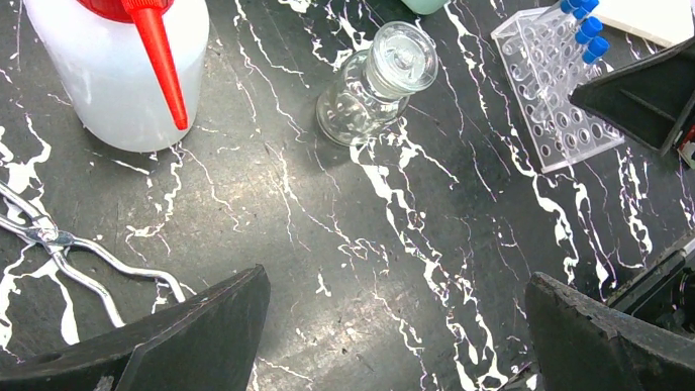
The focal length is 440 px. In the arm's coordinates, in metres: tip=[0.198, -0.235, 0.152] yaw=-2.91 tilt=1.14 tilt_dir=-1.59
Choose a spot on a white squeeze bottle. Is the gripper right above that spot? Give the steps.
White squeeze bottle: pixel (110, 73)
Spot straight below the gripper: (288, 295)
Offset right in the image ~ -0.093 m
Offset up in the image ~ 0.074 m
Image right, in the arm's axes = (cos(yaw), sin(yaw)) = (cos(-2.91), sin(-2.91)) = (-0.973, -0.230)
Image up, in the arm's axes = (-sin(yaw), cos(yaw)) = (0.230, -0.973)
Move = offset right * image right + offset up * image up = -0.093 * (-0.973, -0.230) + 0.074 * (0.230, -0.973) = (0.108, -0.051) m
Target = tip + move = (0.198, -0.235) + (0.108, -0.051) = (0.306, -0.286) m
Length of the move = sqrt(0.108**2 + (-0.051)**2) = 0.119 m
Lined up (within 0.02 m)? 0.119 >= 0.02, so no
